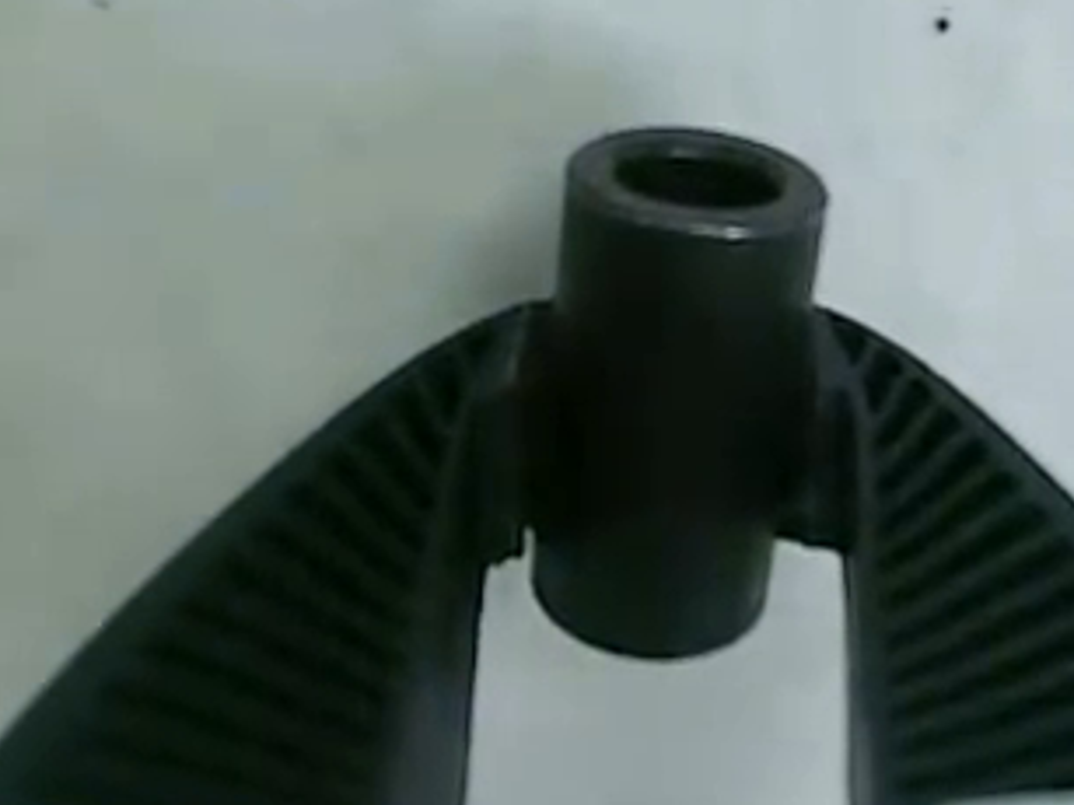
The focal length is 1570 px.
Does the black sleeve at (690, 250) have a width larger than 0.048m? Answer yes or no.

no

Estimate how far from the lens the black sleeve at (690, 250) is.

around 11.0cm

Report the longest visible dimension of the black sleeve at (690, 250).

around 4.1cm

